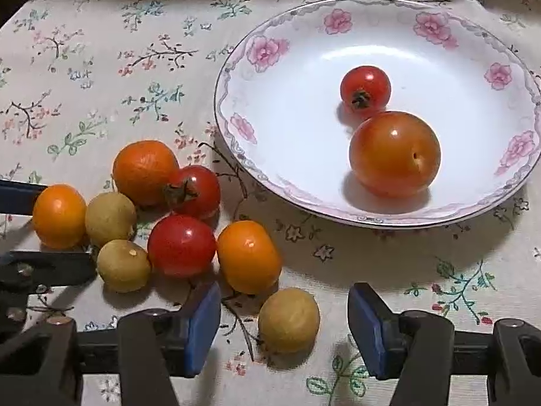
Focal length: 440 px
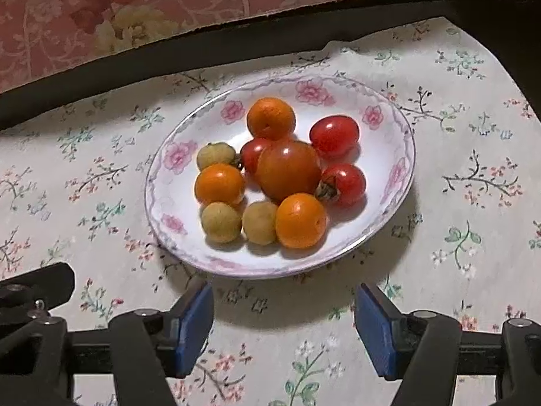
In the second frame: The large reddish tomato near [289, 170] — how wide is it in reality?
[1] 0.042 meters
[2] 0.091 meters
1
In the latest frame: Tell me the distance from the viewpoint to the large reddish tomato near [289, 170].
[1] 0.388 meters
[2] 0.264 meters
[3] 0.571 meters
2
